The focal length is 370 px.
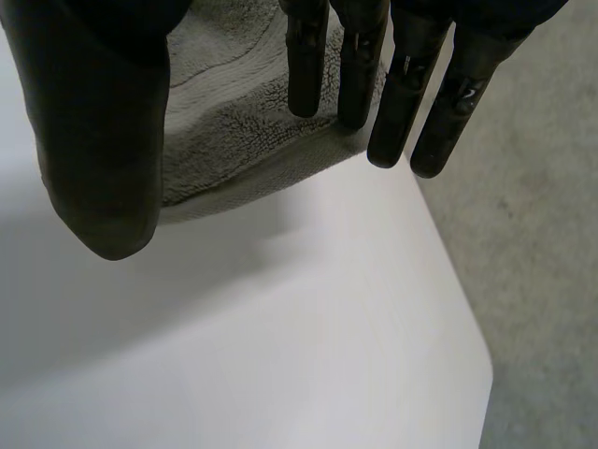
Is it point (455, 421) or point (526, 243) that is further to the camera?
point (526, 243)

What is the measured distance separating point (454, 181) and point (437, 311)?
0.226 m

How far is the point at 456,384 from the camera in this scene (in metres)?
0.449

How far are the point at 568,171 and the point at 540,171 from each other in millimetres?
33

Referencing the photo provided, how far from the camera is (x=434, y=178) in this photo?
617 millimetres

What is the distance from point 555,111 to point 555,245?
192mm

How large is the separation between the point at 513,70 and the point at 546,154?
13.4cm

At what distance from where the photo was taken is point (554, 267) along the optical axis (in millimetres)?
537

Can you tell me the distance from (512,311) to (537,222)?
5.73 inches

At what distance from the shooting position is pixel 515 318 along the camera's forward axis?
572 mm

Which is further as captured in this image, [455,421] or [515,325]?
[515,325]

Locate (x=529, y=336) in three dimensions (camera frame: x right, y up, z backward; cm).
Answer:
(36.1, -17.7, -56.4)

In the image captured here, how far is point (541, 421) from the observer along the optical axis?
56.6cm

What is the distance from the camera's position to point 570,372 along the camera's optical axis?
0.540 metres

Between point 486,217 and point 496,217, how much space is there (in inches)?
0.57

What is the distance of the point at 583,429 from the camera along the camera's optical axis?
53.8 cm

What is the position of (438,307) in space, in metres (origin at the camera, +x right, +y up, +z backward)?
(0.196, -0.118, -0.504)

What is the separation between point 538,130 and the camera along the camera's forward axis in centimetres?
53.1

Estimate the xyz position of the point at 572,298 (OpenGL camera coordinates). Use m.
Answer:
(0.402, -0.112, -0.530)

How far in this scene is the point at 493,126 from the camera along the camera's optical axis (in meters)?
0.562
